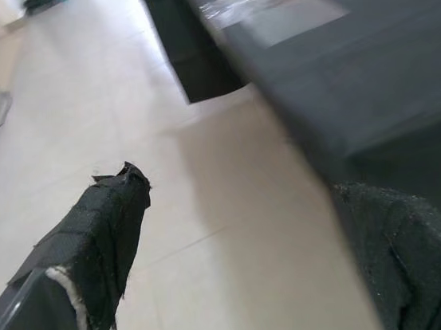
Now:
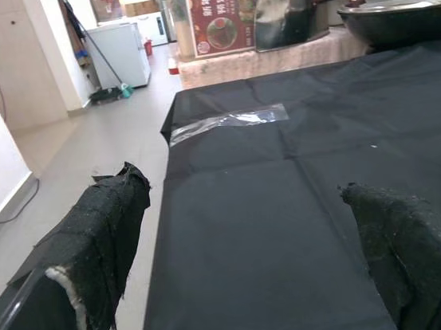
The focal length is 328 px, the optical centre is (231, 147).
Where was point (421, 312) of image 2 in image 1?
on the gripper
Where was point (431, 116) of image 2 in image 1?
out of view
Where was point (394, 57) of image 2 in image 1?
out of view
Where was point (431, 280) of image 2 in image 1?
on the gripper
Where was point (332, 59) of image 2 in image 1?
out of view
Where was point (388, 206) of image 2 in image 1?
on the gripper
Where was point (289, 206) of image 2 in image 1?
out of view
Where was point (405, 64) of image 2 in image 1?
out of view
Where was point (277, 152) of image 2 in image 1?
out of view
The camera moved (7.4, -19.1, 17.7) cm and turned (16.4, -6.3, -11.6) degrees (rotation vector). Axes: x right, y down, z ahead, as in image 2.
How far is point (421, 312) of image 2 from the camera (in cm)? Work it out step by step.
In image 1: it moves with the camera, so can't triangulate
Estimated depth ≈ 6.8 cm
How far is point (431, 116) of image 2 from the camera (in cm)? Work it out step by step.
In image 1: out of view, so can't triangulate
Estimated depth ≈ 38.3 cm
